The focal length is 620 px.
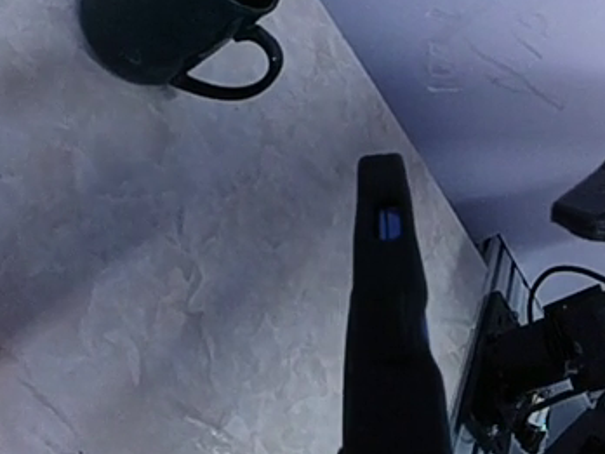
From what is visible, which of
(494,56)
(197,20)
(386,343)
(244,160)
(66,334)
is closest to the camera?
(386,343)

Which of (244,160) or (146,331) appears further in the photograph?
(244,160)

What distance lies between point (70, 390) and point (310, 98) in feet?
1.102

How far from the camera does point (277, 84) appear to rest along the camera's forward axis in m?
0.468

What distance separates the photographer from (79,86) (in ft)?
1.009

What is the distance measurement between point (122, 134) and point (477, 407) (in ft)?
1.174

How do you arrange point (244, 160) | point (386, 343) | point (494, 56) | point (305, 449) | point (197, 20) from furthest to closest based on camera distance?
point (494, 56) → point (244, 160) → point (305, 449) → point (197, 20) → point (386, 343)

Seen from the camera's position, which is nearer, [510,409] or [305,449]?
[305,449]

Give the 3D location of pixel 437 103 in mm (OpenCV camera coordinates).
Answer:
(154, -144, 690)

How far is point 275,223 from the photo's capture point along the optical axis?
39.5cm

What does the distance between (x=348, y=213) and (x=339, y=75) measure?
0.162 m

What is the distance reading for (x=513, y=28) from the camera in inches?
24.39

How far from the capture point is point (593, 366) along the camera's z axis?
47.5 centimetres

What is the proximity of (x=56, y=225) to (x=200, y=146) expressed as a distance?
124mm

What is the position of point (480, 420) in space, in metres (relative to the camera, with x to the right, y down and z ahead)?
(0.147, 0.163, 0.483)

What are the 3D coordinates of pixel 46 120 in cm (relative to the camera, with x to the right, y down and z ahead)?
(-12.7, -5.1, 28.2)

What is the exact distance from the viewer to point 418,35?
2.169 ft

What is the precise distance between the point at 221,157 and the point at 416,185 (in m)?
0.274

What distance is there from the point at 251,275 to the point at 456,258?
30.6 cm

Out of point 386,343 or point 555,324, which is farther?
point 555,324

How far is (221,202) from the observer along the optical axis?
0.364m

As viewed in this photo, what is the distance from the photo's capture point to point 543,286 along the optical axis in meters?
0.748

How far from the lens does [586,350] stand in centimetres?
47.8
